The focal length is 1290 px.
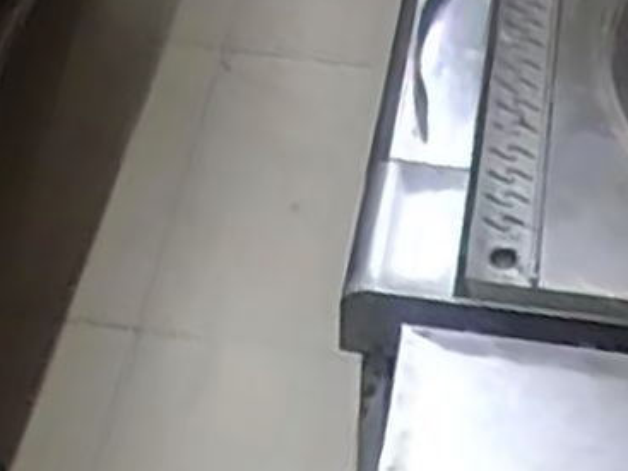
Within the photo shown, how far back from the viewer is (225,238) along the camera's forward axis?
192.1 cm

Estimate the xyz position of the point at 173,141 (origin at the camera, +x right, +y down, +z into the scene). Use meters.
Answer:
(-0.226, -0.152, 2.090)

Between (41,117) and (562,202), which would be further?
(41,117)

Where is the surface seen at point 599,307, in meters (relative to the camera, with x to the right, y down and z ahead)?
(0.202, 0.051, 0.907)

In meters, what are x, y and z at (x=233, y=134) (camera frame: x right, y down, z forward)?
(-0.128, -0.161, 2.068)

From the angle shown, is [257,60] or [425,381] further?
[257,60]

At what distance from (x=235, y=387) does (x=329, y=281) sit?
0.684 ft

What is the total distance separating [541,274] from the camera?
3.219ft

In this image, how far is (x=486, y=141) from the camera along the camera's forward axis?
3.475ft

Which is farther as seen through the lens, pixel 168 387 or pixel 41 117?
pixel 41 117

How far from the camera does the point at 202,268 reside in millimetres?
1922

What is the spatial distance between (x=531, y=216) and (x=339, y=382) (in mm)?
822

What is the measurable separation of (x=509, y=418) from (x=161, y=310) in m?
1.15

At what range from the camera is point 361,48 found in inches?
95.65

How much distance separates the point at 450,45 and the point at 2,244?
1.07m

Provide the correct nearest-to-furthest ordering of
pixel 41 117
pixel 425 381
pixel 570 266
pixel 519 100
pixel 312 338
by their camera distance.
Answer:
pixel 425 381
pixel 570 266
pixel 519 100
pixel 312 338
pixel 41 117

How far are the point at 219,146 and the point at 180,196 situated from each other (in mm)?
111

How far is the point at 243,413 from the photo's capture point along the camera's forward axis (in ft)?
6.08

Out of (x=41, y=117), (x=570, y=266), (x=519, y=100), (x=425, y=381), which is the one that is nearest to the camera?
(x=425, y=381)

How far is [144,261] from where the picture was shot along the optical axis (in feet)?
6.45

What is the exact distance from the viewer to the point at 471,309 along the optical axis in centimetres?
91.0

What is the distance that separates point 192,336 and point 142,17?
567 mm

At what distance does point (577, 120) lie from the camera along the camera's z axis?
1088mm
